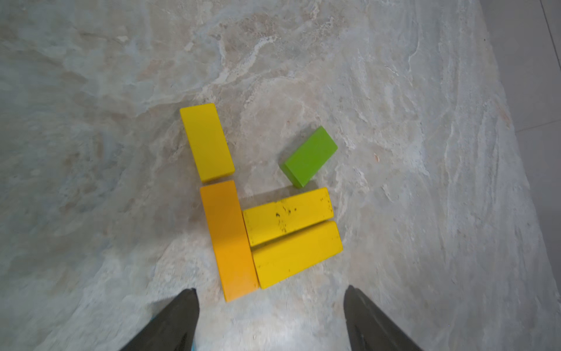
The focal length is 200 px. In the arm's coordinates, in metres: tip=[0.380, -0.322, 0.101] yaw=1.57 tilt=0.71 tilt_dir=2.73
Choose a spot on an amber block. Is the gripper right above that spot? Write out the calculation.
Amber block: at (229, 240)
Where the gripper would land: (244, 265)
Offset right in the image ~ -0.013 m
Offset up in the image ~ 0.019 m
Image right, in the arm's axes = (cos(yaw), sin(yaw)) = (cos(1.57), sin(1.57)) = (0.001, 1.000)
Image up, in the arm's axes = (-sin(yaw), cos(yaw)) = (-1.000, 0.001)
Move = offset right * image right + offset up * image up = -0.013 * (0.001, 1.000) + 0.019 * (-1.000, 0.001) = (-0.019, -0.013) m
Target = tip + move = (0.380, -0.322) + (-0.019, -0.013) = (0.361, -0.335) m
Length of the move = sqrt((-0.019)**2 + (-0.013)**2) = 0.023 m
Lined up (within 0.02 m)? 0.023 >= 0.02, so no
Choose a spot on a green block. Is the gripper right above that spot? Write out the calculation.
Green block: at (309, 156)
Where the gripper would land: (244, 265)
Offset right in the image ~ 0.067 m
Offset up in the image ~ 0.094 m
Image right, in the arm's axes = (cos(yaw), sin(yaw)) = (cos(1.57), sin(1.57)) = (0.001, 1.000)
Image up, in the arm's axes = (-sin(yaw), cos(yaw)) = (-1.000, 0.001)
Move = offset right * image right + offset up * image up = 0.067 * (0.001, 1.000) + 0.094 * (-1.000, 0.001) = (-0.094, 0.067) m
Target = tip + move = (0.380, -0.322) + (-0.094, 0.067) = (0.286, -0.255) m
Length of the move = sqrt((-0.094)**2 + 0.067**2) = 0.115 m
Lined up (within 0.02 m)? 0.115 >= 0.02, so no
